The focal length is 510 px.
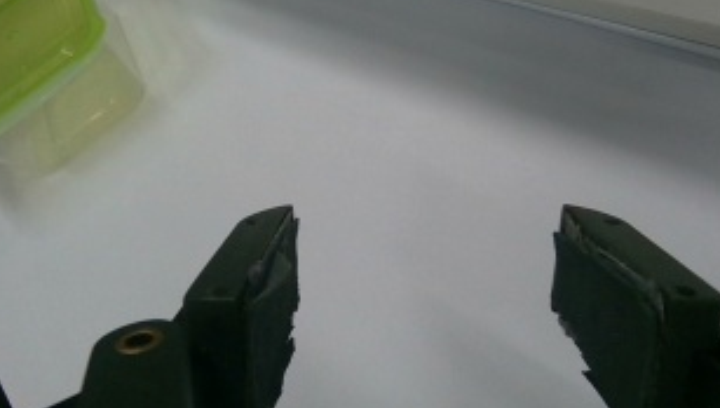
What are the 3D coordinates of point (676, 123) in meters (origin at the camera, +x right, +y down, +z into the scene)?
(0.112, -0.029, 0.175)

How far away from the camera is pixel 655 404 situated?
71 mm

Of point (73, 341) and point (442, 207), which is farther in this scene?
point (73, 341)

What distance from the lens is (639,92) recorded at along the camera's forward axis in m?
0.19

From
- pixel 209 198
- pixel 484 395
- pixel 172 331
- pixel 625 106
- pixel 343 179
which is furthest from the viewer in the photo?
pixel 209 198

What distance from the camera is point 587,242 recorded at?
88mm

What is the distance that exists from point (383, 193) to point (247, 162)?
77mm

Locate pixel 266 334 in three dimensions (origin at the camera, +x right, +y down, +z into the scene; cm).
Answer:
(-1.4, 2.0, 7.8)

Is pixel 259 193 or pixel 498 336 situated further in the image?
pixel 259 193

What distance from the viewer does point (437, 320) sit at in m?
0.18

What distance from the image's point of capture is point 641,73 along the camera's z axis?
189mm

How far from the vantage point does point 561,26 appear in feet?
0.70

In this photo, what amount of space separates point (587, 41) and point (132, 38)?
284 millimetres

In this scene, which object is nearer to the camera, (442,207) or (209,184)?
(442,207)

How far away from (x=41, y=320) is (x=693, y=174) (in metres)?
0.29

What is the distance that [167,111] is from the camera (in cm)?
29.4

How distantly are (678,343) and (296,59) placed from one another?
0.782 ft

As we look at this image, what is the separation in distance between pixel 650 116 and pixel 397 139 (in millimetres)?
98

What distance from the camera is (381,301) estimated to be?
0.620ft

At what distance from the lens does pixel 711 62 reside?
0.18 metres

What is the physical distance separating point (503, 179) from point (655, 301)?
12.6 cm

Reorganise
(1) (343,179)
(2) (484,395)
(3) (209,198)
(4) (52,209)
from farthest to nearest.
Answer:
(4) (52,209)
(3) (209,198)
(1) (343,179)
(2) (484,395)

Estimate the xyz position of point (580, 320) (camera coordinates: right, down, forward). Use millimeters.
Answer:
(41, 22, 92)
